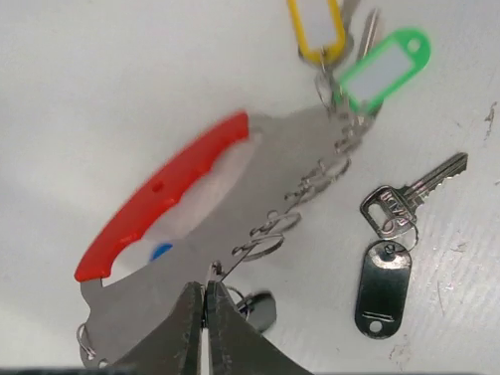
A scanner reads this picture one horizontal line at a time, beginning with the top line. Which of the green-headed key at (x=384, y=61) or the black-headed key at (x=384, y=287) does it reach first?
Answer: the green-headed key
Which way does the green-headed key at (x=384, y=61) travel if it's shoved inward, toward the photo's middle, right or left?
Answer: left
